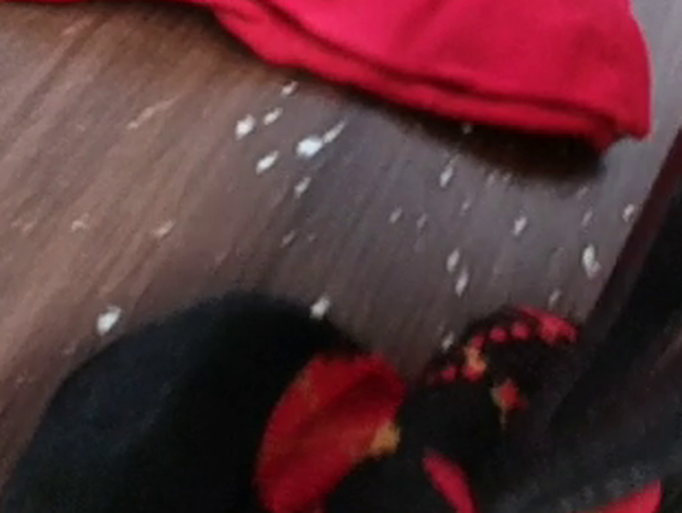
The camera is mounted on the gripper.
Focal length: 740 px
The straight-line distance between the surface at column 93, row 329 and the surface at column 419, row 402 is 61 mm.
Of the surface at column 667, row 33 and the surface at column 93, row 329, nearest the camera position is the surface at column 93, row 329.
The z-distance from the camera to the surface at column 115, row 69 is 158 mm.
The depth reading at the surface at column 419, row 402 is 115 mm.
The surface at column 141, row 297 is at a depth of 137 mm.
